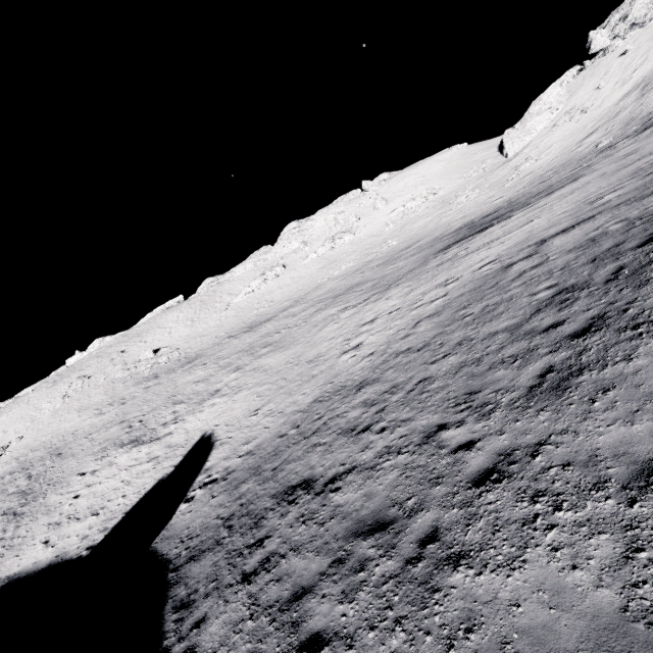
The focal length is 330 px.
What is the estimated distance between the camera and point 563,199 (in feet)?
65.1

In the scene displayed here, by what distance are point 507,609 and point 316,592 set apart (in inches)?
137

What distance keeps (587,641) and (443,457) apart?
12.1ft

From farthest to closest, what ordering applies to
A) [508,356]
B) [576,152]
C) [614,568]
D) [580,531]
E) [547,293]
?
[576,152]
[547,293]
[508,356]
[580,531]
[614,568]

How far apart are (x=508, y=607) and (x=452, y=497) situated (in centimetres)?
196

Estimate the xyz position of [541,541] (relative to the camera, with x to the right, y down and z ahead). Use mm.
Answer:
(2680, 2680, 4074)

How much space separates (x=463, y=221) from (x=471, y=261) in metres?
24.6

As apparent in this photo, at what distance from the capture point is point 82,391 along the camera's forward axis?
50.8m

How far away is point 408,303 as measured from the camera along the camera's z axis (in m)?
20.1

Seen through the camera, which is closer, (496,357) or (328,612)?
(328,612)

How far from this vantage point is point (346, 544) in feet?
21.1

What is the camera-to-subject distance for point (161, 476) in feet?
66.6

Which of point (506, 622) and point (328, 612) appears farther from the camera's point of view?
point (328, 612)

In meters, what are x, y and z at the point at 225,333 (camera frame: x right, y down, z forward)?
(-16.28, 1.07, 52.88)

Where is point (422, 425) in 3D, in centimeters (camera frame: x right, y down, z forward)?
(245, 253, 830)

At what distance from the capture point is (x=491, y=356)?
29.5 feet

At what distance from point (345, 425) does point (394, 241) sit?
4454 cm

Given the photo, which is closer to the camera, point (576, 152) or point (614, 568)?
point (614, 568)

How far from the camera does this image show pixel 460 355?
10281 millimetres

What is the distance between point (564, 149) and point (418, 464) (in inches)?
1999

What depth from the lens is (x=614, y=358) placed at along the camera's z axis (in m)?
5.91

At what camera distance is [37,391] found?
197 ft

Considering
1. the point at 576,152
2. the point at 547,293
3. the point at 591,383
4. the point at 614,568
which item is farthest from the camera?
the point at 576,152
